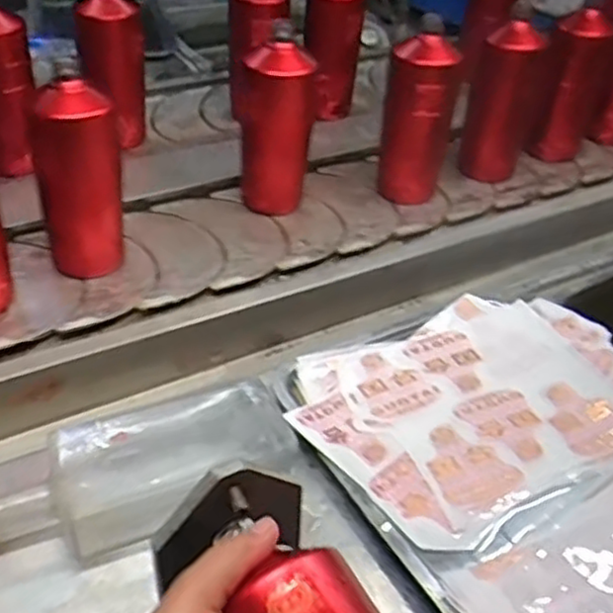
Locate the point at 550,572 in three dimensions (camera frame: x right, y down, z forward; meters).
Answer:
(0.174, 0.191, 0.524)

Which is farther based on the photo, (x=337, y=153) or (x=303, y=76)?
(x=337, y=153)

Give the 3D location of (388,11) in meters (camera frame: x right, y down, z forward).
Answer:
(0.174, -0.632, 1.493)

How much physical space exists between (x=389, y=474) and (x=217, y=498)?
199 millimetres

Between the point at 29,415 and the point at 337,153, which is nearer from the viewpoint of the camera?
the point at 29,415

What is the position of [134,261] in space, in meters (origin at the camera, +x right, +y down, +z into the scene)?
(-0.185, -0.049, 0.755)

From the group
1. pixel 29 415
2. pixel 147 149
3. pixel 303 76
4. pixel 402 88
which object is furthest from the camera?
pixel 147 149

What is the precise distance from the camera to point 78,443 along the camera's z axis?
52.9cm

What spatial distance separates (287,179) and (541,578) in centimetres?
49.8

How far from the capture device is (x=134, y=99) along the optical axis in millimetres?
915

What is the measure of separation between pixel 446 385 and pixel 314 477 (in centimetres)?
16.7

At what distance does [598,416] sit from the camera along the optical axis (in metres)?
0.656

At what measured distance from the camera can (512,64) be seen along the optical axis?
2.817 feet

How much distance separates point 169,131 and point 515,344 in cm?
59.2

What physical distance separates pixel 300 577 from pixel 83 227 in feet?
1.576

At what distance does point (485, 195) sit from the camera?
934 millimetres

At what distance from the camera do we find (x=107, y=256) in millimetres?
733

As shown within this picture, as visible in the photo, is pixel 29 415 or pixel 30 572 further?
pixel 29 415

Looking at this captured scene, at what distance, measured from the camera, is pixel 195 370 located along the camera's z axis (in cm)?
70.0

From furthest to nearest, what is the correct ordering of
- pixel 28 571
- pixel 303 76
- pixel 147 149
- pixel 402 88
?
1. pixel 147 149
2. pixel 402 88
3. pixel 303 76
4. pixel 28 571

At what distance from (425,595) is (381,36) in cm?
109.5

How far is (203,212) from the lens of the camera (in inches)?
33.32

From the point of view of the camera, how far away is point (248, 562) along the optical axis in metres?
0.341
